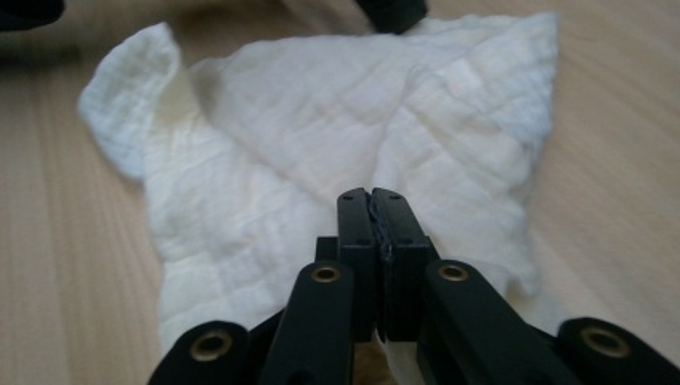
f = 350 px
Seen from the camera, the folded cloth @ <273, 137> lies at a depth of 0.166 m.
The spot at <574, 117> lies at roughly 0.155 m from the camera.
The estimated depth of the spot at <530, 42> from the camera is 0.138 m.
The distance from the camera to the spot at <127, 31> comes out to 0.216 m.
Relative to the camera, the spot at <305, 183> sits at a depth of 0.152 m.
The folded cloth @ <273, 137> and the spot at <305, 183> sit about 0.031 m from each other.
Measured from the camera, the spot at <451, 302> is 0.062 m away.
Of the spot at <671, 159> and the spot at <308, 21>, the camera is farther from the spot at <308, 21>.
